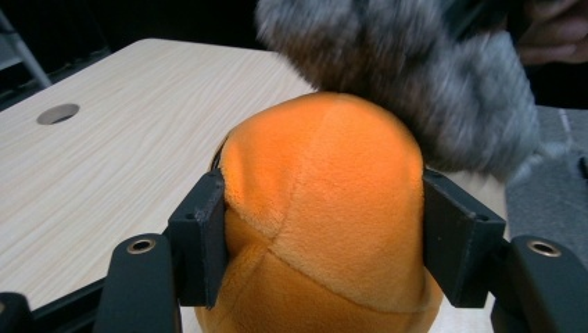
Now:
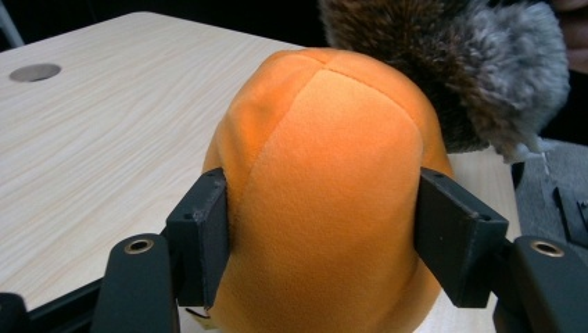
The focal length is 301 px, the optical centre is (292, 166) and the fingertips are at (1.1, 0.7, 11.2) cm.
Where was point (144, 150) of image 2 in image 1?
[158, 178]
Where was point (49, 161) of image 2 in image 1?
[79, 196]
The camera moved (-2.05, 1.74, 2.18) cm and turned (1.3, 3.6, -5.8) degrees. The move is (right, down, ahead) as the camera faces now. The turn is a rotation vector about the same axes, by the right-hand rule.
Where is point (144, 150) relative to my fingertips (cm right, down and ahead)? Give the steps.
Match in image 1: (158, 178)
Lens distortion: small
Without the rotation = (158, 178) rotated by (-1.3, -3.6, 5.8) degrees = (134, 170)
Parallax in y = 170 − 150 = 20 px
Pixels from centre = 170 − 166 = 4 px
Depth = (focal length × move down − pixels from centre × move ahead) / parallax = (301 × 1.74 − 4 × 2.18) / 20 = (523.74 − 8.72) / 20 = 515.02 / 20 = 25.8 cm
Right of the camera = (x − centre x) × depth / focal length = (144 − 292) × 25.8 / 301 = -12.7 cm
Down from the camera = (y − centre y) × depth / focal length = (150 − 166) × 25.8 / 301 = -1.4 cm
Offset = (right, down, depth) − fingertips = (-12.7, -1.4, 25.8) − (1.1, 0.7, 11.2) = (-13.8, -2.1, 14.6) cm
Between the fingers? no
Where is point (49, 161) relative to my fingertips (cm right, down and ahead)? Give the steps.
Match in image 1: (79, 196)
Lens distortion: small
Without the rotation = (79, 196) rotated by (-1.3, -3.6, 5.8) degrees = (46, 181)
Parallax in y = 181 − 161 = 20 px
Pixels from centre = 181 − 166 = 15 px
Depth = (focal length × move down − pixels from centre × move ahead) / parallax = (301 × 1.74 − 15 × 2.18) / 20 = (523.74 − 32.7) / 20 = 491.04 / 20 = 24.6 cm
Right of the camera ≈ -20.1 cm
Down from the camera ≈ -0.4 cm
Offset = (right, down, depth) − fingertips = (-20.1, -0.4, 24.6) − (1.1, 0.7, 11.2) = (-21.2, -1.1, 13.4) cm
Between the fingers? no
